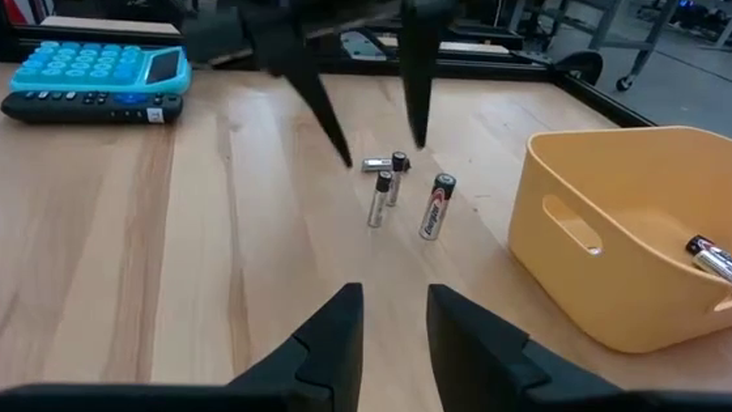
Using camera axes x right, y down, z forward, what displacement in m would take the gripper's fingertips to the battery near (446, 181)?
[0.049, -0.046, 0.172]
